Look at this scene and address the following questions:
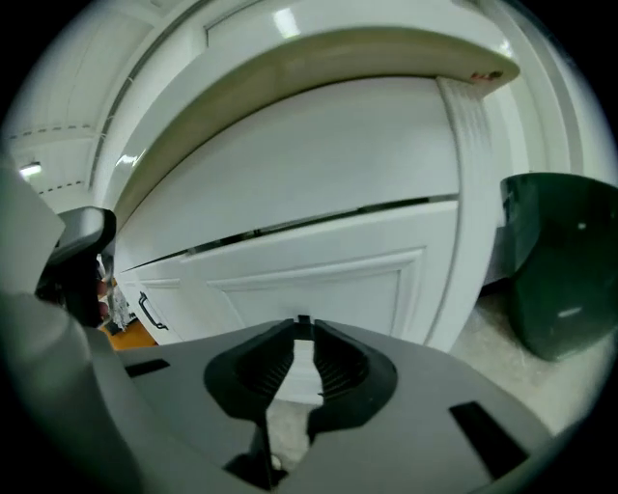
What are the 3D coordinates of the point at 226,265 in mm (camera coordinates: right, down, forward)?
(-86, 18, 143)

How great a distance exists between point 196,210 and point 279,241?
9.5 centimetres

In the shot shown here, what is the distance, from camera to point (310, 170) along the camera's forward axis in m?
0.093

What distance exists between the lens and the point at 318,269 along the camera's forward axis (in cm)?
12.3

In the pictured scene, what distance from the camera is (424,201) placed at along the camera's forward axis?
0.086 metres

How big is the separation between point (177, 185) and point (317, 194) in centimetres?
15.1

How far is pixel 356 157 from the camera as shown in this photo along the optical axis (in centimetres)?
8.4

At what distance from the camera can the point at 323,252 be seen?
116 mm

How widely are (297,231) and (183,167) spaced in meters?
0.136

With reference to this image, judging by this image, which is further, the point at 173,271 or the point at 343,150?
the point at 173,271

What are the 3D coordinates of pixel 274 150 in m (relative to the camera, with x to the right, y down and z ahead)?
(-0.023, -0.071, 0.092)

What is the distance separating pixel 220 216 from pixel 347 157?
11.6 centimetres

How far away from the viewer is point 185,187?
11.7 centimetres

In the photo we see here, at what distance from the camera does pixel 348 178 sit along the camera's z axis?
0.090 metres

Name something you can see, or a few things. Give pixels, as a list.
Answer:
- black handle [144,310]
- dark green bin [561,280]

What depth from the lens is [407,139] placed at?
0.233 ft

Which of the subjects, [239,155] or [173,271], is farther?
[173,271]
